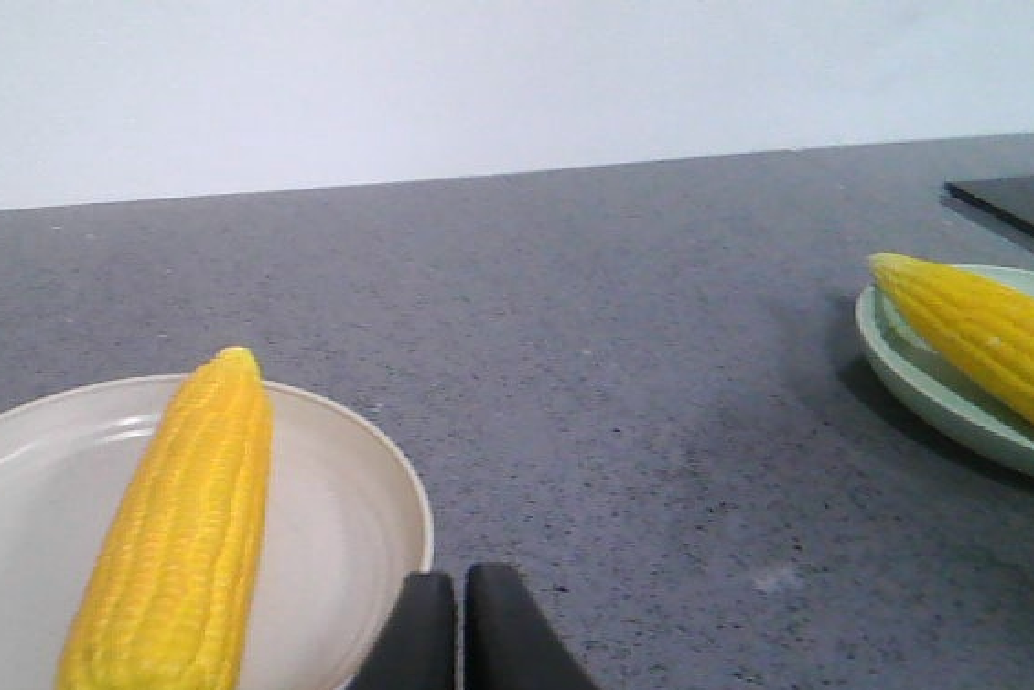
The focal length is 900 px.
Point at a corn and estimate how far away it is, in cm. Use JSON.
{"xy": [182, 540], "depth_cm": 28.0}
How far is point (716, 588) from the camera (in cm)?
33.5
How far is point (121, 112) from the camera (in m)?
0.565
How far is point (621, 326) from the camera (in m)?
0.494
